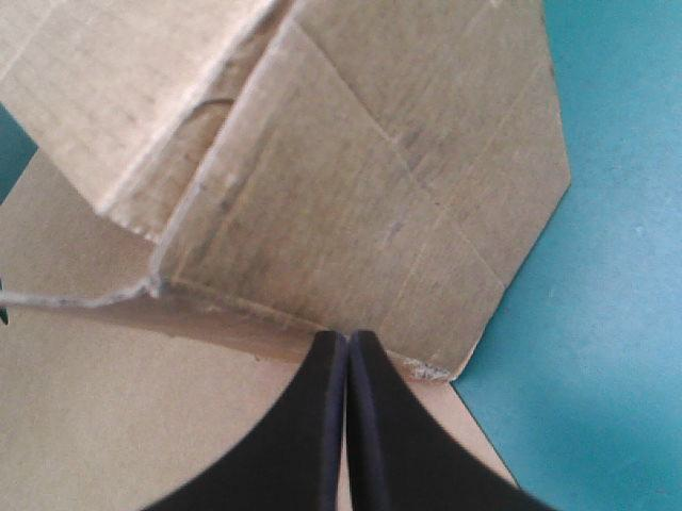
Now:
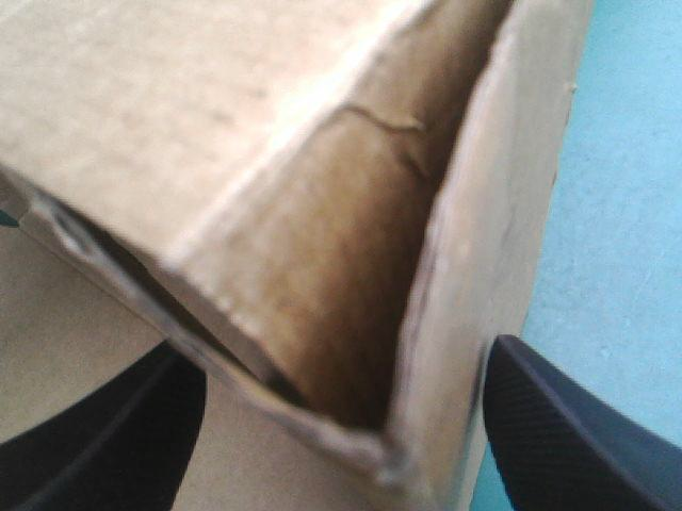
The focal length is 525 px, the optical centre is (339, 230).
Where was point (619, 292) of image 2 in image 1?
[660, 180]
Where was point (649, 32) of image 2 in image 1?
out of view
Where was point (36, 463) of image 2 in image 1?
on the gripper
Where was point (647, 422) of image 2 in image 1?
[662, 304]
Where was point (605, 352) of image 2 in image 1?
[633, 239]
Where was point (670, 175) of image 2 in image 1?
out of view
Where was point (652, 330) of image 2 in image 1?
out of view
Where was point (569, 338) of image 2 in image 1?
[600, 224]
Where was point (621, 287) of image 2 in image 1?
[664, 175]
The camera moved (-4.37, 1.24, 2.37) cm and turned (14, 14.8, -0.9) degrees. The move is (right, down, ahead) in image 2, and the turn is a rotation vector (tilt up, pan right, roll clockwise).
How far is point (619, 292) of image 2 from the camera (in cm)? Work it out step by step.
In image 1: (660, 180)
Lens distortion: small
Without the rotation = (660, 180) rotated by (-14, -14.8, 0.9) degrees = (497, 312)
Parallax in x = 497 - 619 = -122 px
Pixels from centre = 497 - 339 = 158 px
Depth = (focal length * move right - pixels from centre * move ahead) / parallax = (525 * (-4.37) - 158 * 2.37) / (-122) = (-2294.25 - 374.46) / (-122) = -2668.71 / (-122) = 21.9 cm
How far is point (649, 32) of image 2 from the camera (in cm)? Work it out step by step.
In image 1: out of view, so can't triangulate
Estimated depth ≈ 27.5 cm
